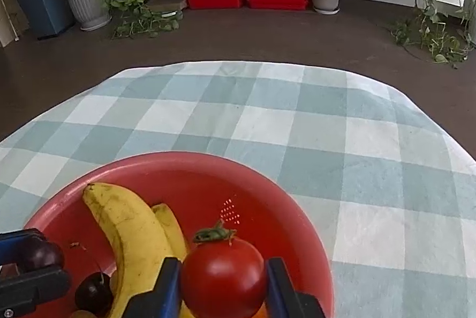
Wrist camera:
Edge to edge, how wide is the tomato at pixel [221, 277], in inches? 1.2
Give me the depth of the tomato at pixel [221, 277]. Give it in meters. 0.102
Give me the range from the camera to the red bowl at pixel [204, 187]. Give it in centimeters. 21.7
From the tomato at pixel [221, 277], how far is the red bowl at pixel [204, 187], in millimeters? 119
